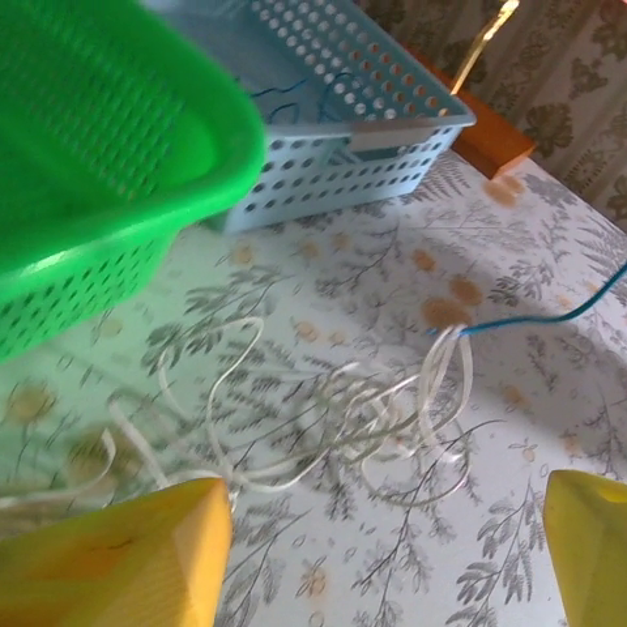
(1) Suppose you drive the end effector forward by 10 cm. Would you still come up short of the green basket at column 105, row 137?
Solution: Yep
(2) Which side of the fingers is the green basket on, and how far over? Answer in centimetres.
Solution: Left 14.5 cm
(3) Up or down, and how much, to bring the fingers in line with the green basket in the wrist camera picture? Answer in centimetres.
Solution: Up 4.0 cm
